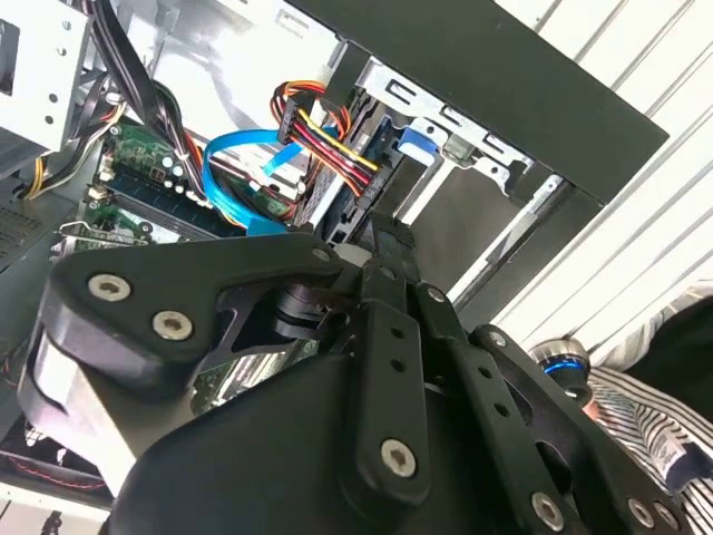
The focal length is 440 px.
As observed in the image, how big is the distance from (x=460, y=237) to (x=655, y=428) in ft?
2.148

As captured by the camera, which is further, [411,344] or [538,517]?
[411,344]

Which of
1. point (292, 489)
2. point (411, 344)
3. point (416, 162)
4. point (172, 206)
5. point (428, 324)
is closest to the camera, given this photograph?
point (292, 489)

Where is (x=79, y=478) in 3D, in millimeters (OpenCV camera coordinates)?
(-212, 164, 336)

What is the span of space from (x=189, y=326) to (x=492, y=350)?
0.077m

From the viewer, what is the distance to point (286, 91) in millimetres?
203

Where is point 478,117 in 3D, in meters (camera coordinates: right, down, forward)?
(0.048, -0.058, 0.172)

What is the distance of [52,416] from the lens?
0.238 feet

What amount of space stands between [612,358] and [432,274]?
0.575 metres

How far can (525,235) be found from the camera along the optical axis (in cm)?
20.5

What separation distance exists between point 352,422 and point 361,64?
0.139 m

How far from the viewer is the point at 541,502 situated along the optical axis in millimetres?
67

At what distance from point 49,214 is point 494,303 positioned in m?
0.345

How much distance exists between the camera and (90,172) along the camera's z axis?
0.359 metres

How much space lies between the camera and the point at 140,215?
355mm

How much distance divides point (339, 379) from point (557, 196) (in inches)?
6.13

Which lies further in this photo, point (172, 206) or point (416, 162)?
point (172, 206)

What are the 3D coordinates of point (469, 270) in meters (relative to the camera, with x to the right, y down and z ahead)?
(0.057, 0.002, 0.221)

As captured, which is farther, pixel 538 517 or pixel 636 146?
pixel 636 146

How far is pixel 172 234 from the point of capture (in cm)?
38.2

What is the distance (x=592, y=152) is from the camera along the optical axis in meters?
0.180

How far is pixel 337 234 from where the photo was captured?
226 millimetres

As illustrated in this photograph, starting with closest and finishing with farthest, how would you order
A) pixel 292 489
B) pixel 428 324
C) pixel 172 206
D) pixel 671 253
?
pixel 292 489 < pixel 428 324 < pixel 172 206 < pixel 671 253
